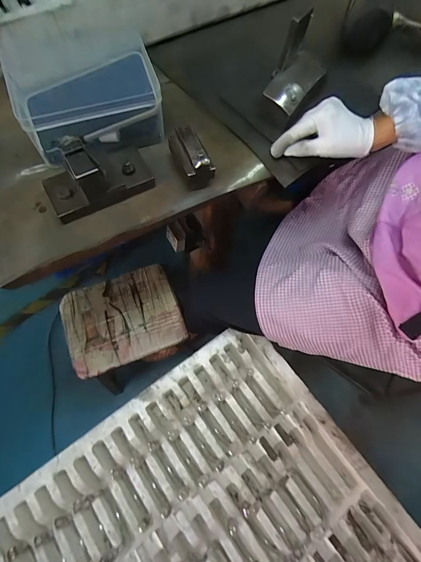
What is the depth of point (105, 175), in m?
0.350
